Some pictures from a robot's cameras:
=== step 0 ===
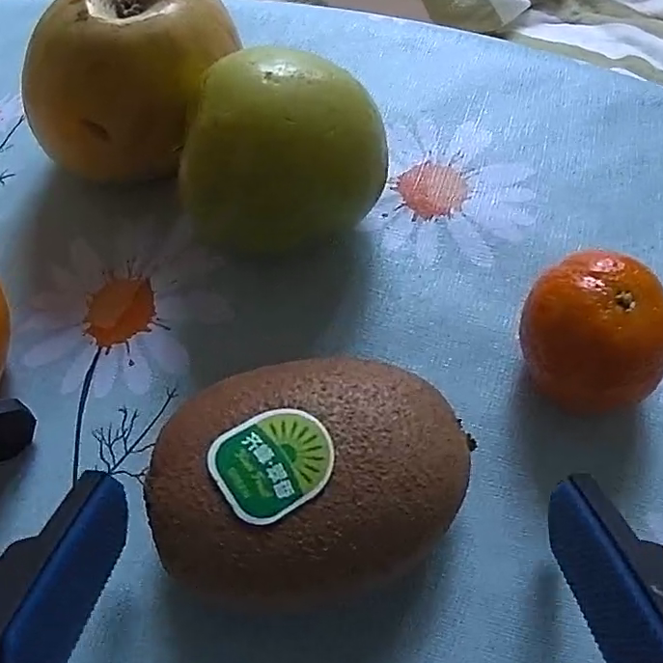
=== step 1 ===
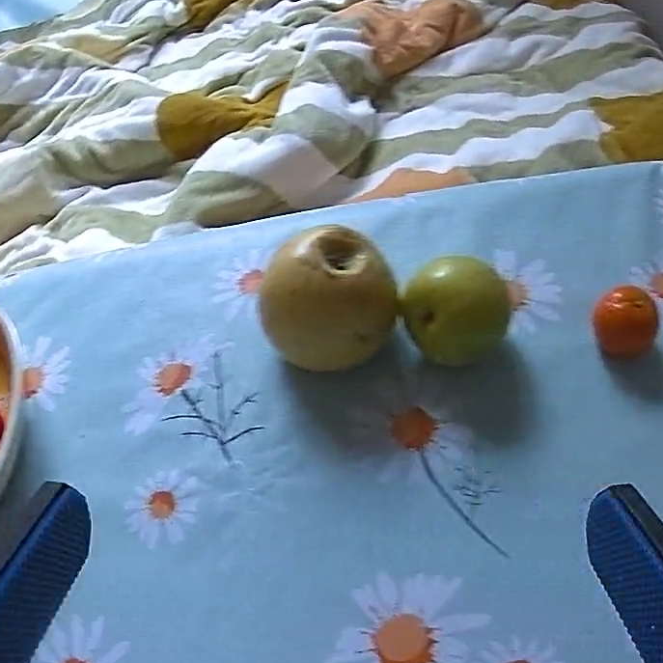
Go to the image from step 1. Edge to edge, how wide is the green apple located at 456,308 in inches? 2.1 in
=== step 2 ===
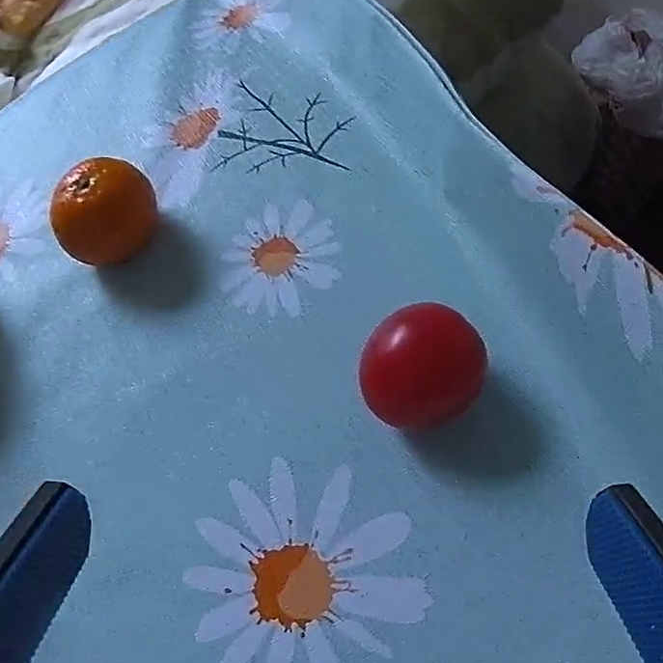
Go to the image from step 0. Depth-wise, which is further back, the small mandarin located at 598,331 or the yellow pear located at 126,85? the yellow pear
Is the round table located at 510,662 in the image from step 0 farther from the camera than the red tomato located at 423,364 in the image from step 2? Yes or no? no
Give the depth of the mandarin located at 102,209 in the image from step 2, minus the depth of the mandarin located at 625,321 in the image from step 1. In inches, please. -3.7 in
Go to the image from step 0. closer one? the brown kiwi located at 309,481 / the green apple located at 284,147 the brown kiwi
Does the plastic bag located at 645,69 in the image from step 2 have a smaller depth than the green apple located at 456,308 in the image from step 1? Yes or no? no
